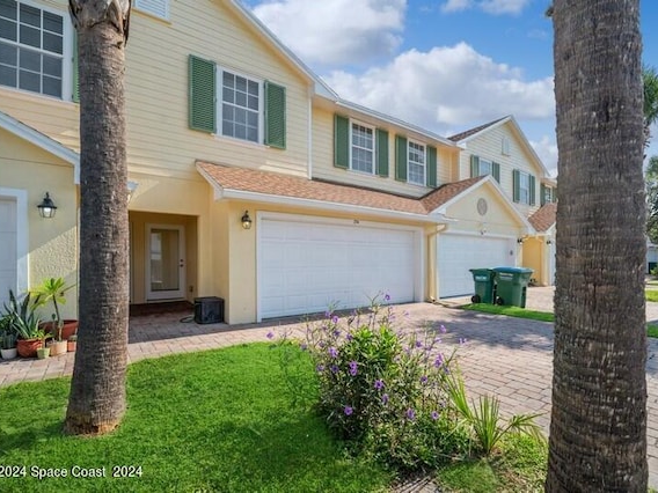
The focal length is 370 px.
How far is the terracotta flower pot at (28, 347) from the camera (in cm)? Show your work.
Opposite edges: (16, 345), (42, 345)
True span ≈ 40.2 cm
Span in pixels = 42 - 16 = 26 px
Depth = focal length * true span / span in pixels = 370 * 40.2 / 26 = 572.1 cm
